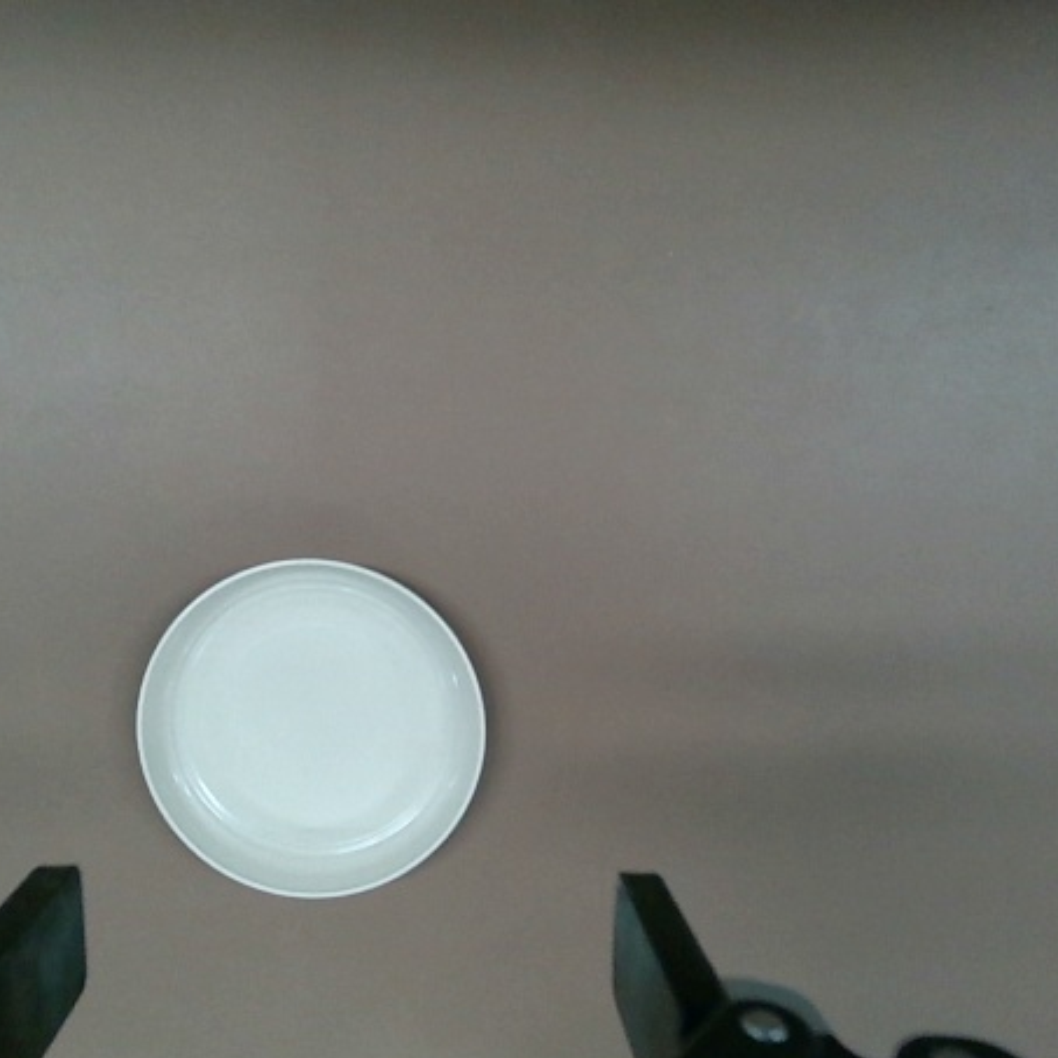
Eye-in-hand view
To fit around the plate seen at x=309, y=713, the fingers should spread 8 in.
